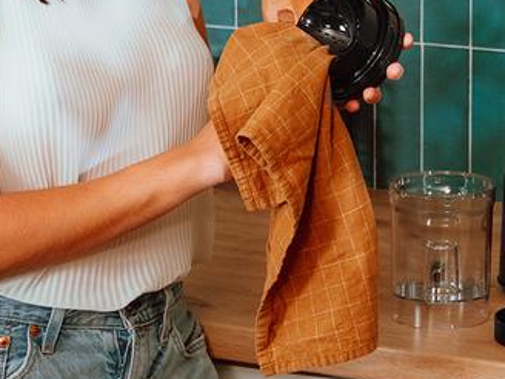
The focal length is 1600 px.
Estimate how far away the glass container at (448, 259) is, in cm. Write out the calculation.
Edge pixels: (441, 170), (441, 329)
Real span ≈ 19.5 cm
Span in the image = 329 - 170 = 159 px
Depth = focal length * real span / span in the image = 1600 * 19.5 / 159 = 196.2 cm
